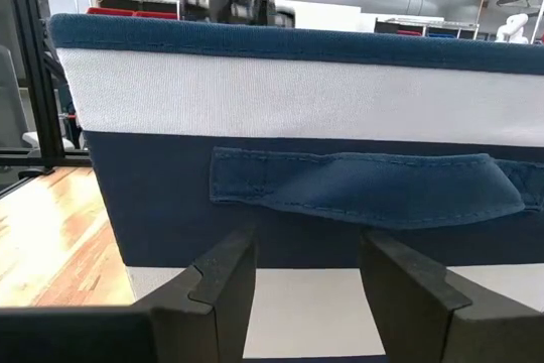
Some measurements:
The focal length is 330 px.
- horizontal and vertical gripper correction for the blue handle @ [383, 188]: 1 inch right, 1 inch up
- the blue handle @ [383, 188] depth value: 4 inches
